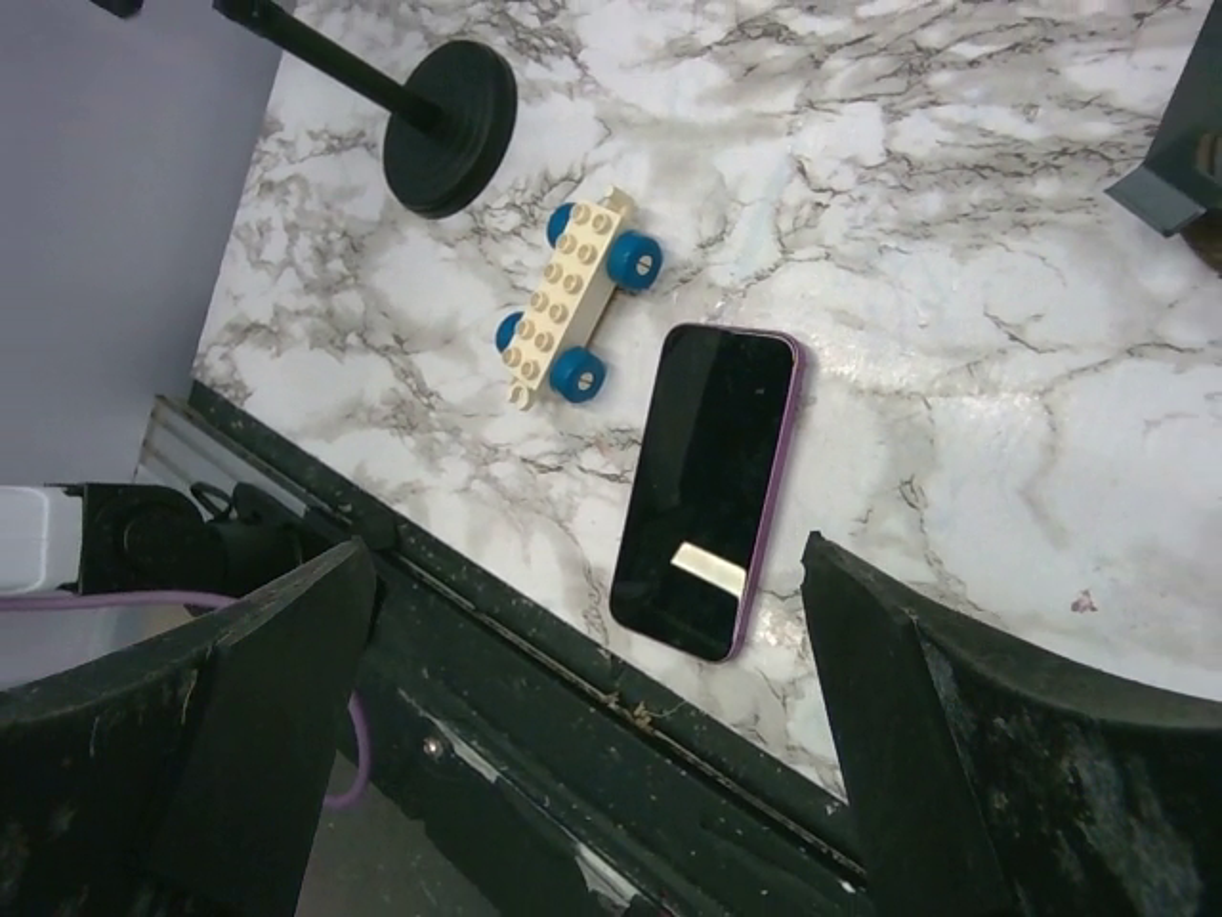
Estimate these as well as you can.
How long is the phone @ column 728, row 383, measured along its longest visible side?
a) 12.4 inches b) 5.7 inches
b) 5.7 inches
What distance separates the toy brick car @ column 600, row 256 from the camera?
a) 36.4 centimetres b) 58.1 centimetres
a) 36.4 centimetres
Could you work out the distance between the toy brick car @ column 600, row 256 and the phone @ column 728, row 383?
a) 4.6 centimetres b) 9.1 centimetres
b) 9.1 centimetres
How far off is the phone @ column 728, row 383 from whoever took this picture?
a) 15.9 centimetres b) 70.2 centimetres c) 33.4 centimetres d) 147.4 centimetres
c) 33.4 centimetres
